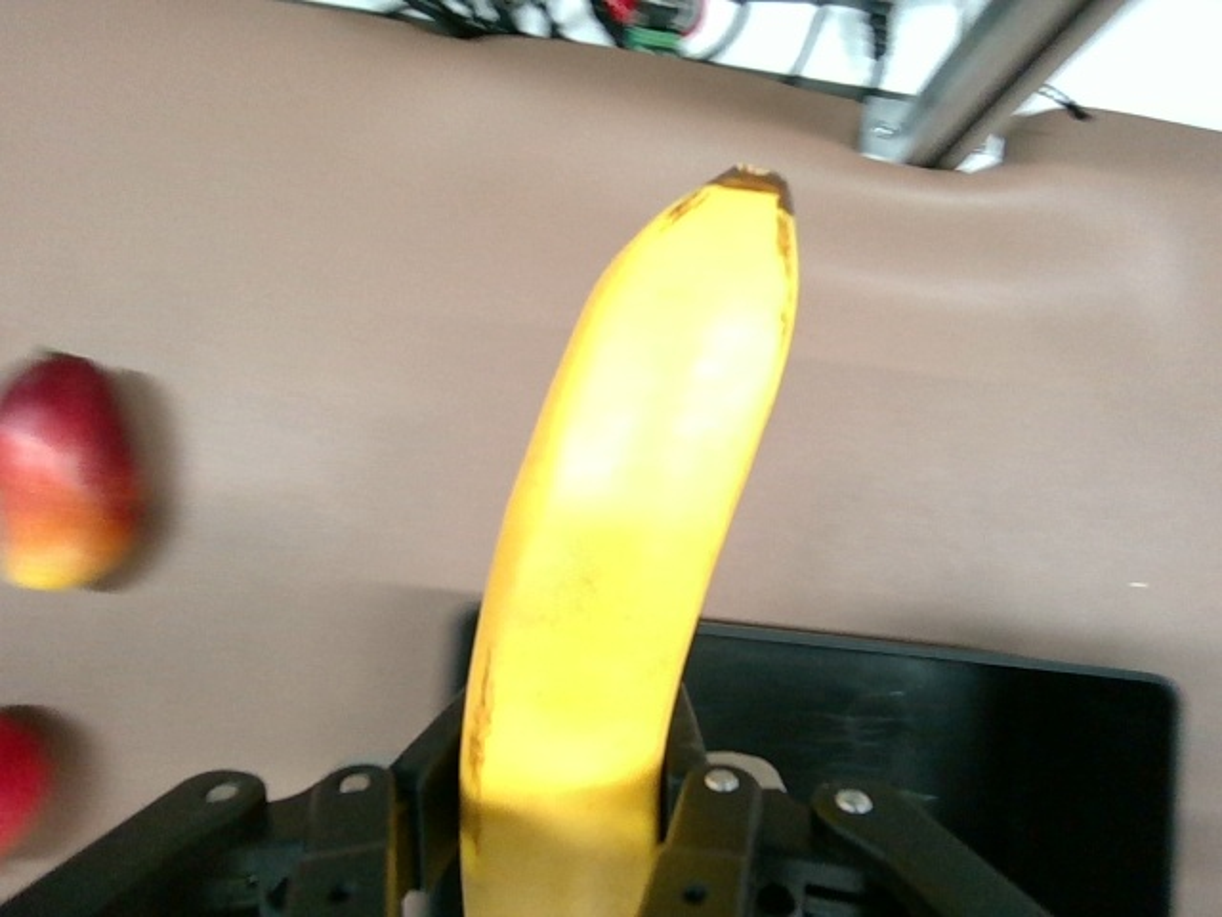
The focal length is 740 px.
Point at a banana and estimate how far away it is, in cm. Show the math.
Position in the image: (631, 497)
Endpoints: (505, 515), (712, 569)
Apparent size = sqrt((712 - 505)^2 + (569 - 515)^2) = 214 px
Physical size: about 3.6 cm
Distance = focal length * physical size / apparent size = 740 * 3.6 / 214 = 12.4 cm
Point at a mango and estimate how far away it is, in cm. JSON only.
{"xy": [67, 469], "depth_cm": 36.1}
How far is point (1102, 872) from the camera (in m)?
0.365
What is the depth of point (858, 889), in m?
0.101
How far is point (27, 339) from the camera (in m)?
0.417
